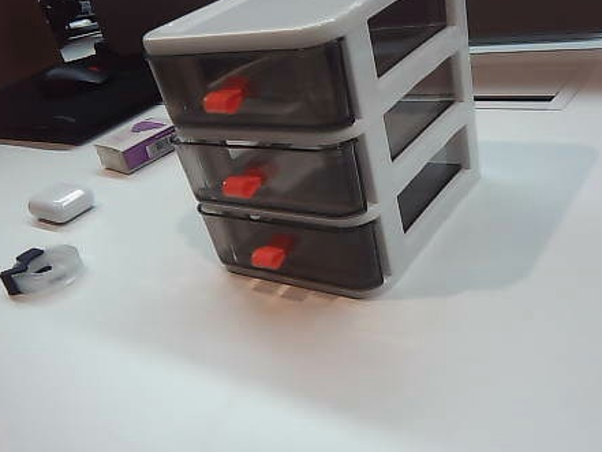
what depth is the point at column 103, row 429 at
approximately 0.325 meters
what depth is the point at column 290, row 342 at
approximately 0.349 meters
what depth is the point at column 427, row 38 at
approximately 0.386 meters
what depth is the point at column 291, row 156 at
approximately 0.338 meters
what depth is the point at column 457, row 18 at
approximately 0.398 meters
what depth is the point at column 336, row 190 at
approximately 0.335 meters
